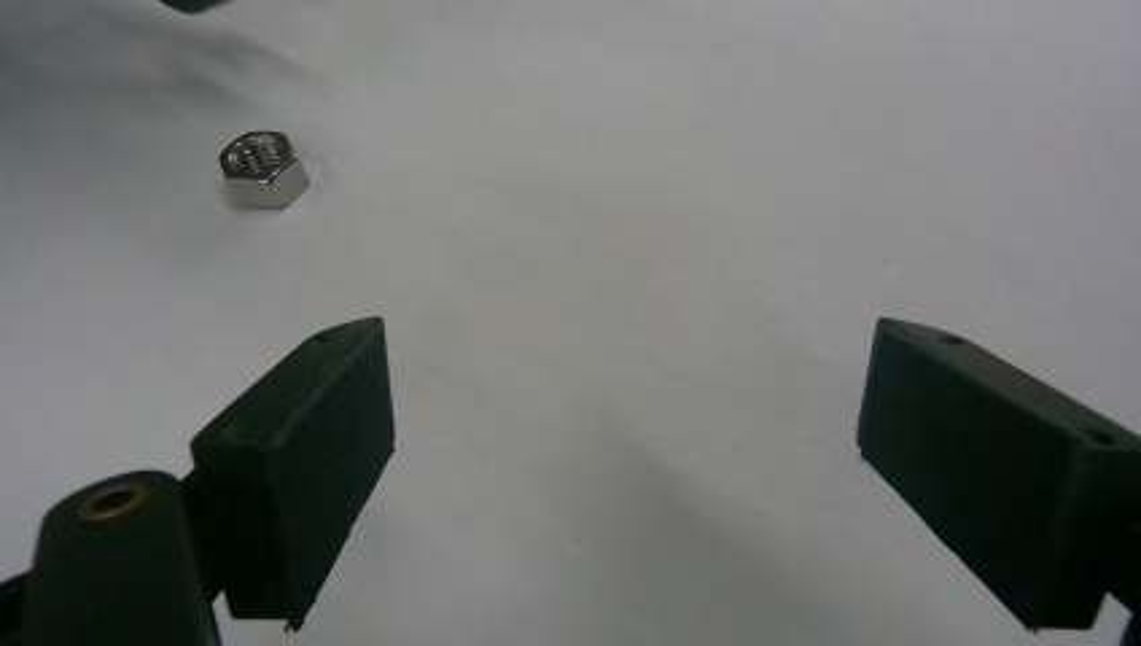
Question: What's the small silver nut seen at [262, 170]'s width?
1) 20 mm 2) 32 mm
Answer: 1) 20 mm

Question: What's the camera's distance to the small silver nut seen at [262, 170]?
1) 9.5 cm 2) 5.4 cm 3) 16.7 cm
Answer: 3) 16.7 cm

